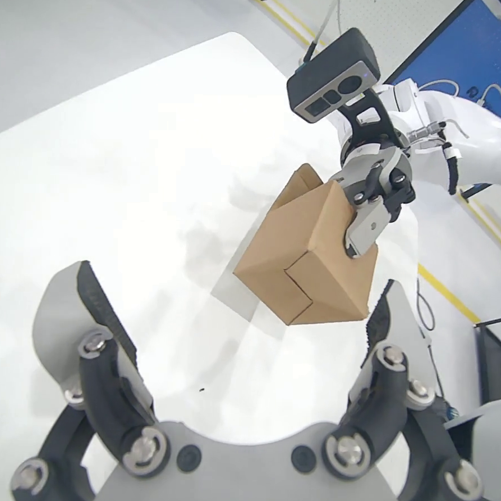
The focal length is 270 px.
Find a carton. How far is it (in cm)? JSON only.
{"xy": [294, 259], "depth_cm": 18.2}
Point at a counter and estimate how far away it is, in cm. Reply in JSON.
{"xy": [75, 192], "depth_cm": 24.9}
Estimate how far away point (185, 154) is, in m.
0.338
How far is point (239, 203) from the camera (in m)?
0.355
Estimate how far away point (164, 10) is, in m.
1.513
